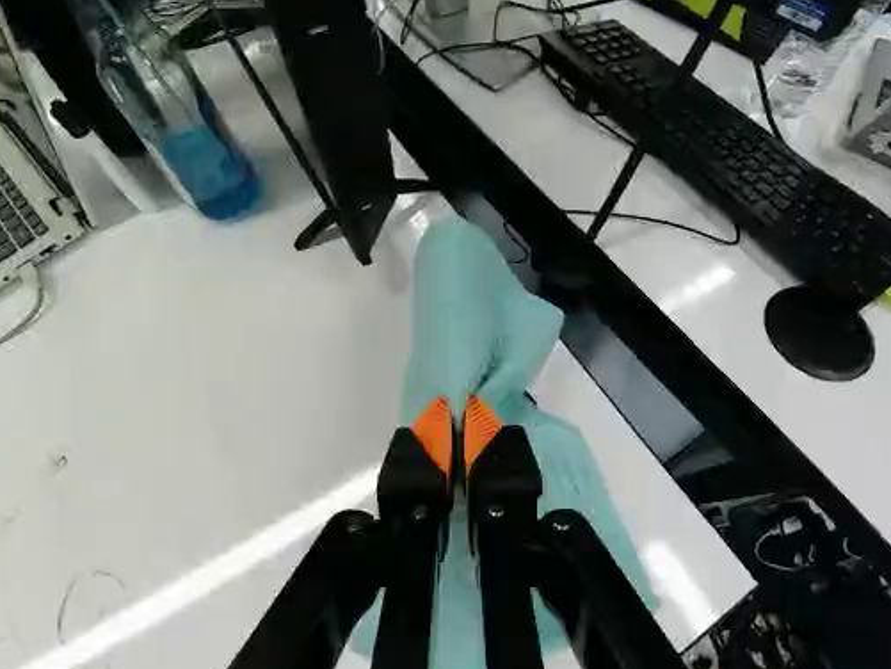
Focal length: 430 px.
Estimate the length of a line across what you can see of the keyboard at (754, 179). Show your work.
Physical size ~ 42.8 cm
Endpoints: (563, 32), (890, 284)
Apparent size = sqrt((890 - 563)**2 + (284 - 32)**2) = 413 px
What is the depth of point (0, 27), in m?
0.279
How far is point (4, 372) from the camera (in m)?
0.352
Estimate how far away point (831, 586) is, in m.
0.774
